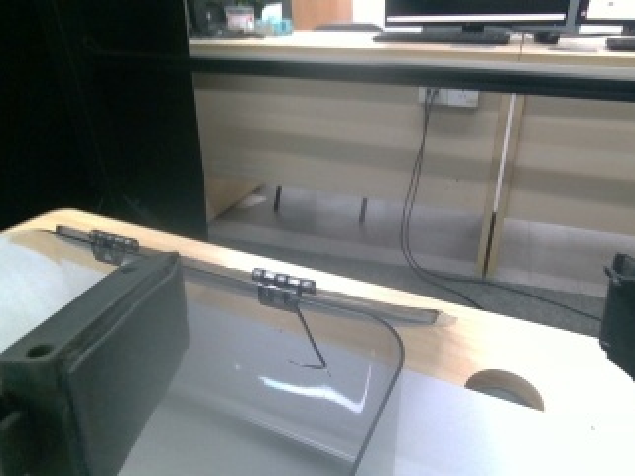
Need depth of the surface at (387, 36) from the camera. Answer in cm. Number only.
141.7
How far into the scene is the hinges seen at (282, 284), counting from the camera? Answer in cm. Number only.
19.6
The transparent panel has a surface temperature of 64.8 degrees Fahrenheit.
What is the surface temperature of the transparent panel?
The surface temperature of the transparent panel is 64.8 degrees Fahrenheit.
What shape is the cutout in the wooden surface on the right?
The cutout is rounded, like a circle or oval.
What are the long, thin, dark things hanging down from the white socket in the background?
Cables
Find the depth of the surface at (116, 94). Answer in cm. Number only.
131.0
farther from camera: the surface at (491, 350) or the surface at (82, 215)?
surface at (82, 215)
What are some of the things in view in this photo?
There is a clear panel with hinges, a wooden-edged surface, a desk with monitors, a wall socket and hanging cables.
